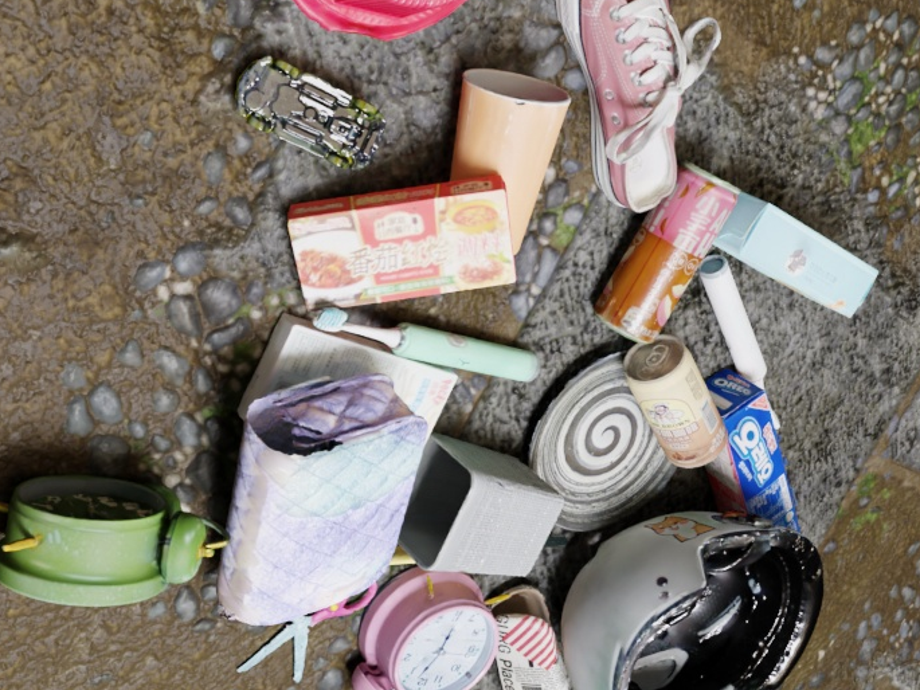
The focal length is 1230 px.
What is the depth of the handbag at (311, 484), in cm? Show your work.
Edges: (324, 377), (324, 609)
Actual size parallel to the image plane ≈ 16.9 cm
Size in the image = 609 - 377 = 232 px
Depth = focal length × actual size / size in the image = 1230 × 16.9 / 232 = 89.6 cm
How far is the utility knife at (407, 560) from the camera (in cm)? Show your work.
Edges: (392, 558), (568, 541)
Actual size parallel to the image plane ≈ 15.3 cm
Size in the image = √((568 - 392)² + (558 - 541)²) = 177 px
Depth = focal length × actual size / size in the image = 1230 × 15.3 / 177 = 106.3 cm
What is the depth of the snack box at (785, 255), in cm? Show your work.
Edges: (727, 218), (868, 295)
Actual size parallel to the image plane ≈ 13.9 cm
Size in the image = √((868 - 727)² + (295 - 218)²) = 161 px
Depth = focal length × actual size / size in the image = 1230 × 13.9 / 161 = 106.2 cm
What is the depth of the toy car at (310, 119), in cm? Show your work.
Edges: (238, 79), (377, 146)
Actual size parallel to the image plane ≈ 10.3 cm
Size in the image = √((377 - 238)² + (146 - 79)²) = 154 px
Depth = focal length × actual size / size in the image = 1230 × 10.3 / 154 = 82.3 cm
